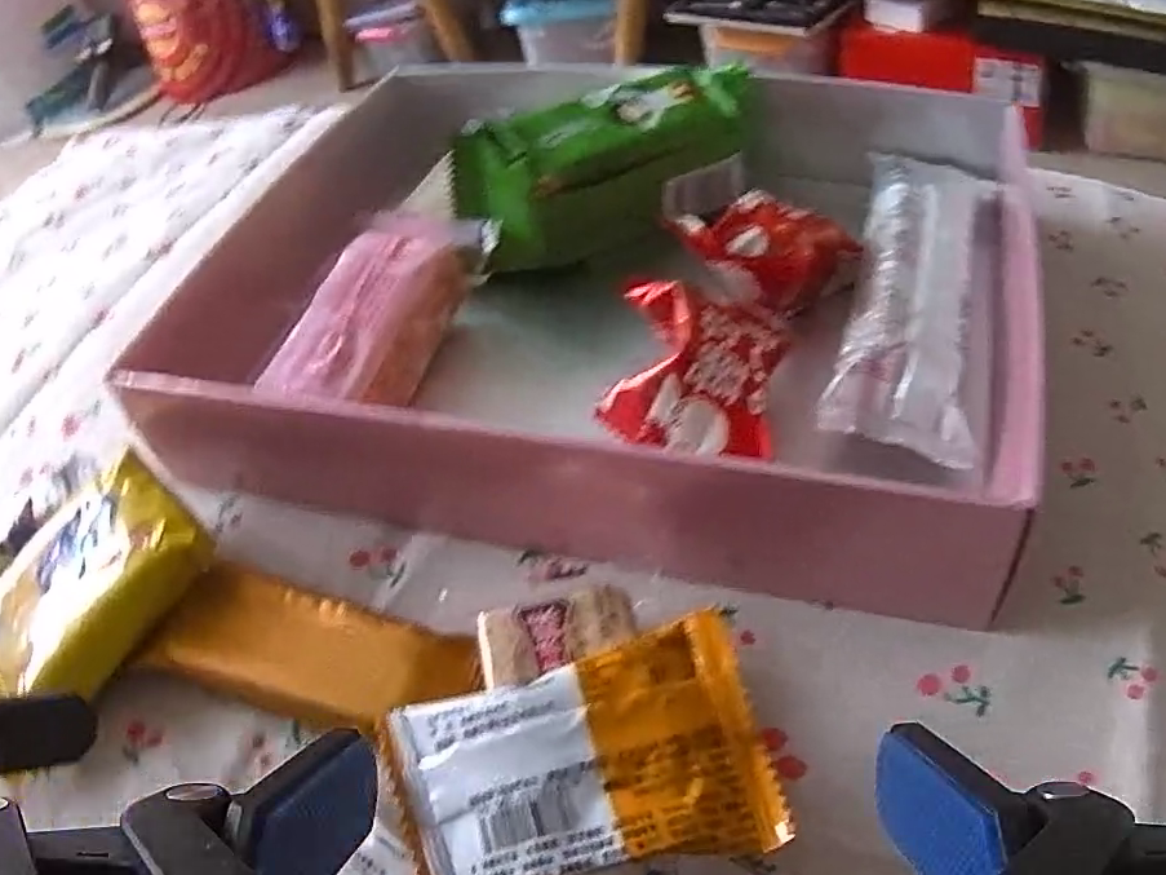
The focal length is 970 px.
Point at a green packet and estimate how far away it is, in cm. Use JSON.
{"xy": [601, 168], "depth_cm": 29.2}
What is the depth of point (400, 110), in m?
0.367
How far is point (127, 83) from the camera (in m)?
1.436
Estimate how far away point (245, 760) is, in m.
0.215
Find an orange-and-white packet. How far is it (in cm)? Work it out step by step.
Location: (589, 780)
Opposite edges: (414, 831), (756, 722)
Span in the image = sqrt((756 - 414)^2 + (831 - 722)^2) = 359 px
Real span ≈ 7.0 cm
Depth = focal length * real span / span in the image = 970 * 7.0 / 359 = 18.9 cm
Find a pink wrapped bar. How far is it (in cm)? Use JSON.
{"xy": [369, 322], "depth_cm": 27.3}
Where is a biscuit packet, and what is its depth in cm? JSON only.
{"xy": [557, 633], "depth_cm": 21.0}
